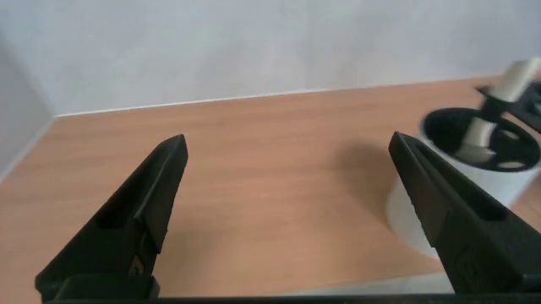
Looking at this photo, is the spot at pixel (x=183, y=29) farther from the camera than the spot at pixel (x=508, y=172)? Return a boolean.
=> True
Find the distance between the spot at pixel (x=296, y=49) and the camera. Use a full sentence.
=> The spot at pixel (x=296, y=49) appears at a camera distance of 797 millimeters.
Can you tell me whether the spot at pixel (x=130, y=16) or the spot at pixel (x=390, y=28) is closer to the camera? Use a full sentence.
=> Of the two, the spot at pixel (x=130, y=16) and the spot at pixel (x=390, y=28), the one nearest the camera is the spot at pixel (x=130, y=16).
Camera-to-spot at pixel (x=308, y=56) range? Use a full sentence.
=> The range from the camera to the spot at pixel (x=308, y=56) is 816 millimeters.
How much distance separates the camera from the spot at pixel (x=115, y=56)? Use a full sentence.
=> Seen from the camera, the spot at pixel (x=115, y=56) lies at a depth of 741 millimeters.
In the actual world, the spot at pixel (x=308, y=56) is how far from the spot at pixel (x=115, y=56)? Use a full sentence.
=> A straight line from the spot at pixel (x=308, y=56) to the spot at pixel (x=115, y=56) would be 547 millimeters long.
